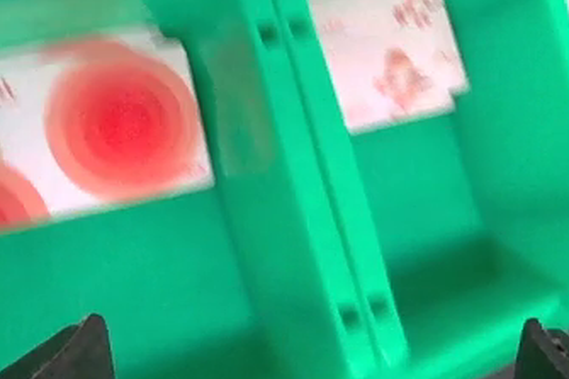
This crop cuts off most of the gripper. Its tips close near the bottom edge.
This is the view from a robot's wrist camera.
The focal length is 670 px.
depth from camera for the red circle seen at 123,126
No need to be exact.
From the lens, the red circle seen at 123,126 is about 9 inches away.
right shift needed to reach the red circle seen at 123,126?
No.
